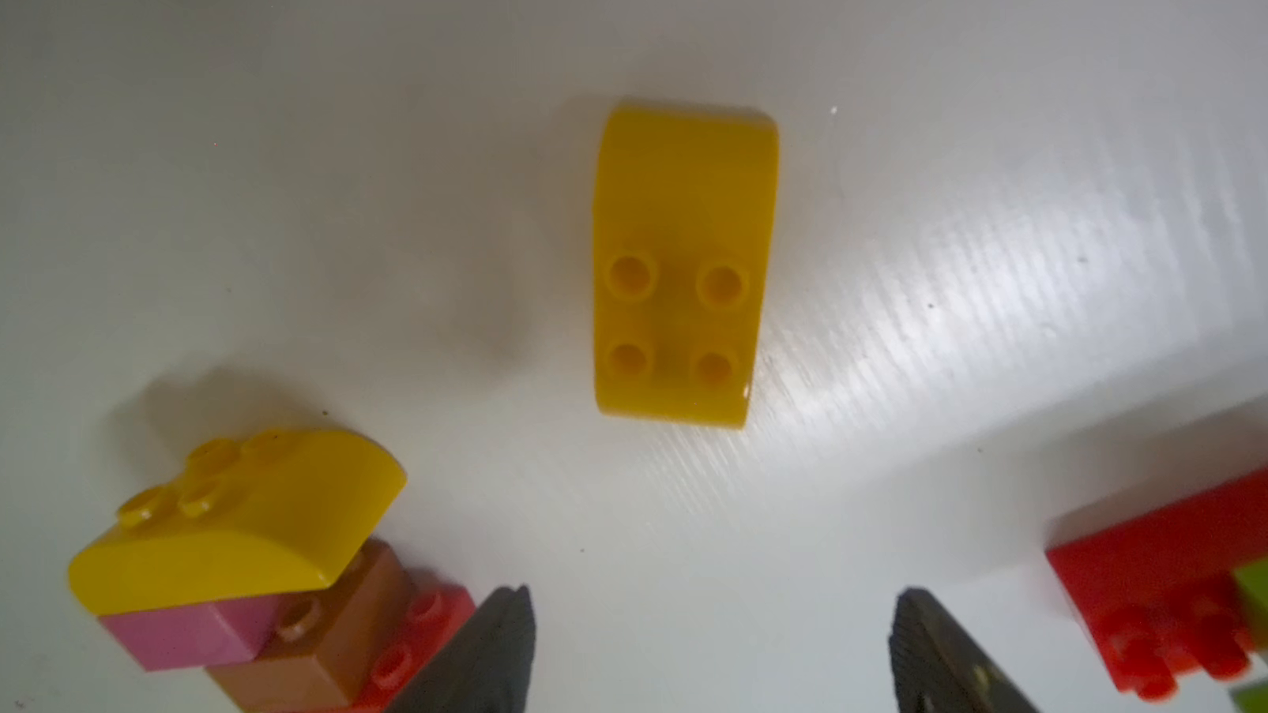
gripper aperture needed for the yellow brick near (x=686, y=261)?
I'd estimate 3.1 cm.

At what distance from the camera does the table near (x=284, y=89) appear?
The depth is 10.3 cm.

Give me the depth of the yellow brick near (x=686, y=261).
Somewhere near 9.5 cm.

